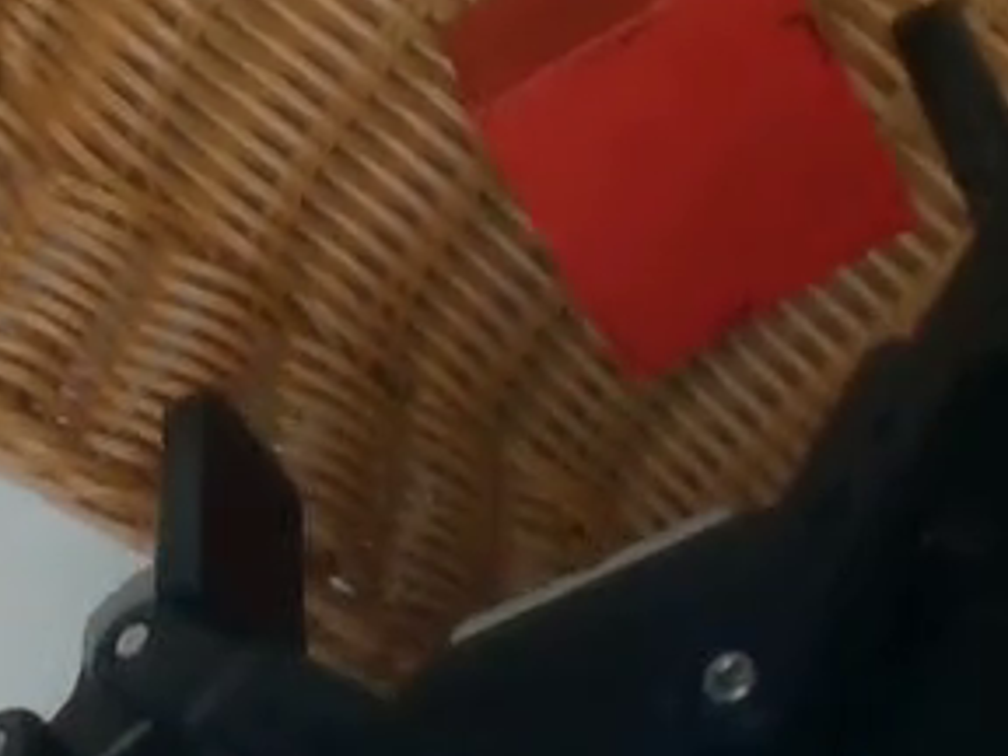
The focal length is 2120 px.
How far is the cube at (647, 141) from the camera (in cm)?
29.3
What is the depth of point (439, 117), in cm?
36.2
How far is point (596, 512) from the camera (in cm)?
39.4
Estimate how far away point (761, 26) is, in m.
0.297
